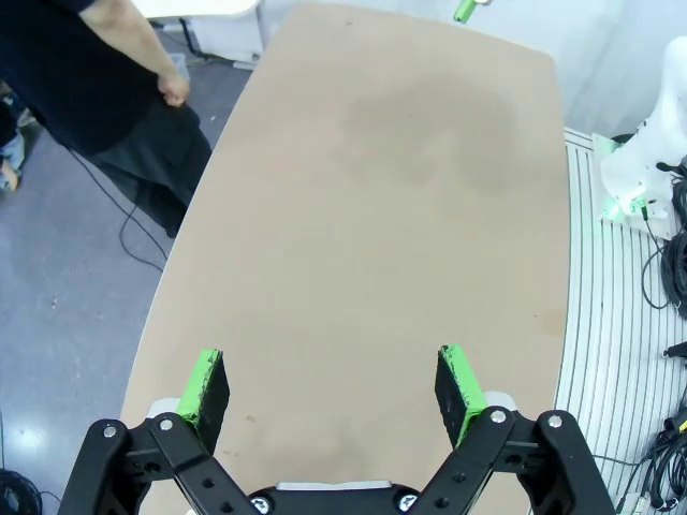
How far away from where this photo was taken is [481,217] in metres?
0.445

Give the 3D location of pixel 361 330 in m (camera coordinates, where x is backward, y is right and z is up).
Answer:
(-0.396, 0.010, -0.056)

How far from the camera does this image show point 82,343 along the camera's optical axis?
110.8cm

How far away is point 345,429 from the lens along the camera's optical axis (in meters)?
0.363

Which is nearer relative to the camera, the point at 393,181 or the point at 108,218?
the point at 393,181

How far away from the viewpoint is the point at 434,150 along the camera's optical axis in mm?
481

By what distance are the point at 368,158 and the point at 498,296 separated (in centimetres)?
23.1

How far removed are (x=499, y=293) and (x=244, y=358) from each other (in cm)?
28.6

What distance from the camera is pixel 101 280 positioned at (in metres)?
1.182

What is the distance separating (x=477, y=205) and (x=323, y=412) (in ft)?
0.979

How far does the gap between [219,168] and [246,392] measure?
0.279 meters

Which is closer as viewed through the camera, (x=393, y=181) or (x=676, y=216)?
(x=393, y=181)

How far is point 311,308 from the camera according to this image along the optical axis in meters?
0.403

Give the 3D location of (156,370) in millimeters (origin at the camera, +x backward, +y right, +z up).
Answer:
(-380, -214, -103)

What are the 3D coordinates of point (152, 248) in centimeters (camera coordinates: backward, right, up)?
(-122.3, -68.7, 9.8)

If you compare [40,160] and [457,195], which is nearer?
[457,195]

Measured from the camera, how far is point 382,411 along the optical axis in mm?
369

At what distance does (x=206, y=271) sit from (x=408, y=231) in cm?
23.3

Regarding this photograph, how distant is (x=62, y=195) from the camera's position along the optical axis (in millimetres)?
1304

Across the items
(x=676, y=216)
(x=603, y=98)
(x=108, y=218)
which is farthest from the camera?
(x=108, y=218)

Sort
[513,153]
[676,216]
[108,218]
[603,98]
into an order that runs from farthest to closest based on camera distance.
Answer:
[108,218]
[603,98]
[676,216]
[513,153]

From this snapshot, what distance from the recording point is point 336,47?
21.97 inches

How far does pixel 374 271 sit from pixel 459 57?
415 mm
